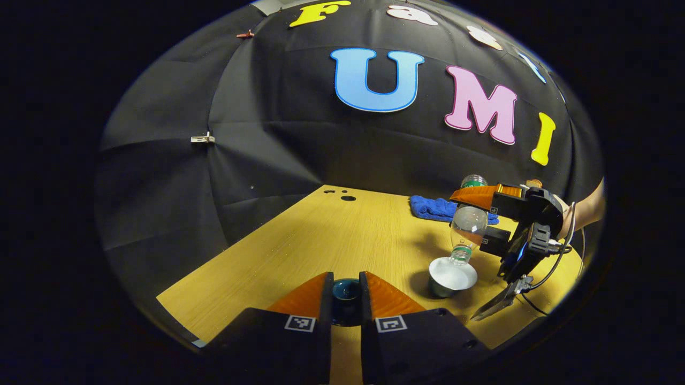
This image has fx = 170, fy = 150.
Is the dark teal teacup lid near (346, 289) more in the foreground than the desk near (299, 240)? Return a boolean. Answer: True
What's the difference between how far the spot at (259, 104) is and how far the spot at (409, 234) is from the camera? Answer in cm. A rough figure will do. Leave out the unit. Answer: 16
How much farther than the spot at (251, 234) is the spot at (438, 171) from the camera? Answer in cm. A rough figure will do. Leave out the unit. Answer: 25
Depth estimate for the spot at (290, 98), please. Answer in cm. A rough figure will do. Leave out the unit. Answer: 54
